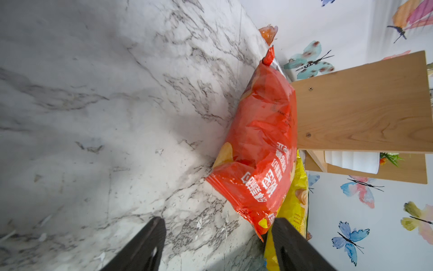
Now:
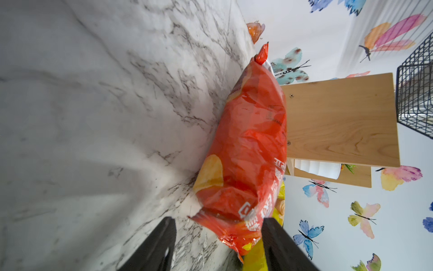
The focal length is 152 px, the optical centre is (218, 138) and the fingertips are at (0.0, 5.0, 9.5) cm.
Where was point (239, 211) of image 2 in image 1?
[242, 178]
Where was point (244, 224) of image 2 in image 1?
[249, 190]
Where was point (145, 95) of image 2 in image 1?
[175, 101]
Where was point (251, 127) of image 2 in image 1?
[256, 119]
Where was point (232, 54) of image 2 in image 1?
[245, 59]
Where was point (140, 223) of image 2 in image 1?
[175, 188]
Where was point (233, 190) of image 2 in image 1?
[238, 164]
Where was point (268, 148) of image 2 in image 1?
[271, 134]
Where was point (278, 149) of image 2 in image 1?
[280, 135]
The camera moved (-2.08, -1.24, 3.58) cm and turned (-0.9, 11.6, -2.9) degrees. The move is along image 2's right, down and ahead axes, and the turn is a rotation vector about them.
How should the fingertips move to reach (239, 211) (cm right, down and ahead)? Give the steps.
Match in image 1: (242, 178)
Lens distortion: small
Without the rotation = (242, 178) rotated by (0.9, -11.6, 2.9) degrees = (209, 175)
Parallax in y = 175 - 211 = -36 px
Pixels from centre = 175 - 138 = 37 px
Depth = (focal length * move down - pixels from centre * move ahead) / parallax = (152 * (-1.24) - 37 * 3.58) / (-36) = (-188.48 - 132.46) / (-36) = -320.94 / (-36) = 8.9 cm
Right of the camera: about 1.2 cm
Down from the camera: about 4.0 cm
From the fingertips = (right, down, depth) - fingertips = (1.2, 4.0, 8.9) - (0.0, 5.0, 9.5) = (1.2, -1.0, -0.6) cm
Between the fingers? maybe
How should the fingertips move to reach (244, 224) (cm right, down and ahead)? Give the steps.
Match in image 1: (249, 190)
Lens distortion: small
Without the rotation = (249, 190) rotated by (0.9, -11.6, 2.9) degrees = (215, 187)
Parallax in y = 187 - 224 = -37 px
Pixels from centre = 187 - 138 = 49 px
Depth = (focal length * move down - pixels from centre * move ahead) / parallax = (152 * (-1.24) - 49 * 3.58) / (-37) = (-188.48 - 175.42) / (-37) = -363.9 / (-37) = 9.8 cm
Right of the camera: about 1.7 cm
Down from the camera: about 5.2 cm
From the fingertips = (right, down, depth) - fingertips = (1.7, 5.2, 9.8) - (0.0, 5.0, 9.5) = (1.7, 0.2, 0.3) cm
Between the fingers? yes
